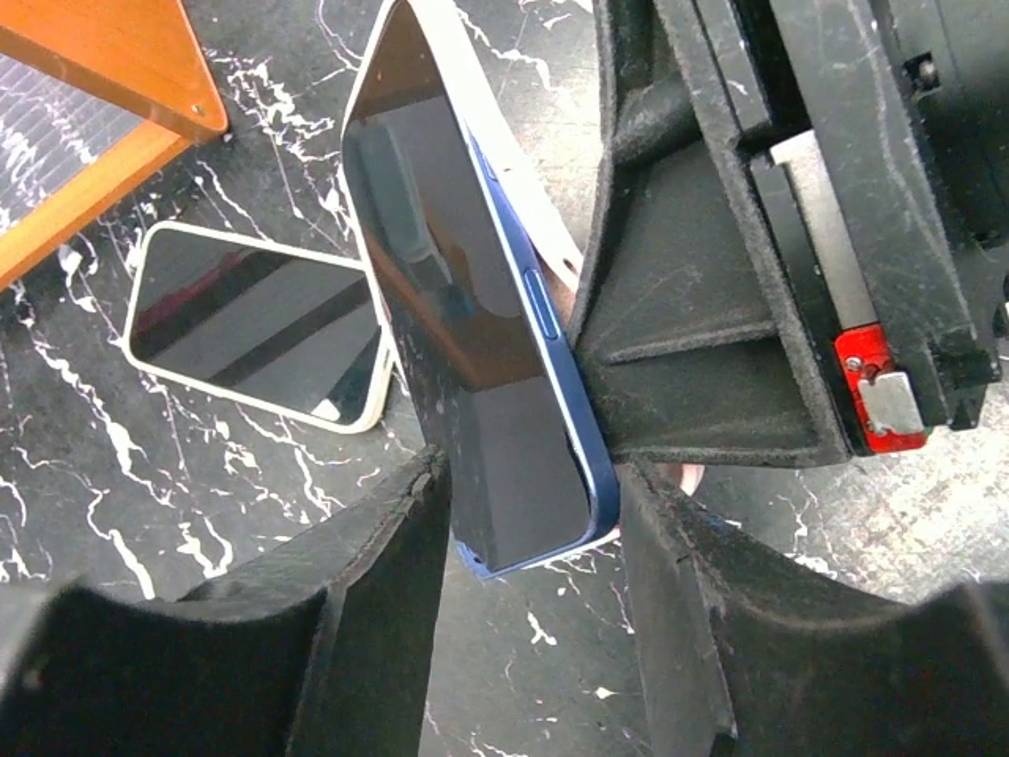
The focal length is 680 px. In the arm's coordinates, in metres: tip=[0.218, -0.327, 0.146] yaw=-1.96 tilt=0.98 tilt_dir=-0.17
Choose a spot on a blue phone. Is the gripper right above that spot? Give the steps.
Blue phone: at (445, 245)
Spot straight below the gripper: (635, 449)
Gap right in the picture ≈ -0.026 m
Gap up in the picture ≈ 0.054 m
Picture right, in the arm's axes = (cos(yaw), sin(yaw)) = (cos(-1.96), sin(-1.96)) = (-0.379, -0.925)
Picture up, in the arm's axes = (-sin(yaw), cos(yaw)) = (0.925, -0.379)
Move = gap right · picture right + gap up · picture up = -0.026 · (-0.379, -0.925) + 0.054 · (0.925, -0.379) = (0.060, 0.004) m
Target = tip + move = (0.218, -0.327) + (0.060, 0.004) = (0.278, -0.323) m
Length of the move = √(0.060² + 0.004²) = 0.060 m
Lined up (within 0.02 m)? 0.060 ≥ 0.02, so no
